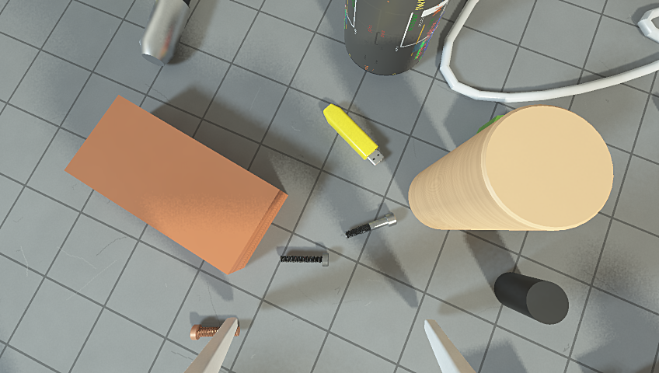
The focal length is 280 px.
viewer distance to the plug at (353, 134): 16.7 centimeters
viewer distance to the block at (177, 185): 14.8 centimeters
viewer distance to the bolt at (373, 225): 16.1 centimeters
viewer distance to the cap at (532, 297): 13.2 centimeters
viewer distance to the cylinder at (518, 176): 8.1 centimeters
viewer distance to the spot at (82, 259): 16.9 centimeters
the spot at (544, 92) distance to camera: 17.0 centimeters
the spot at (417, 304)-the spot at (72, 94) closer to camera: The spot at (417, 304)
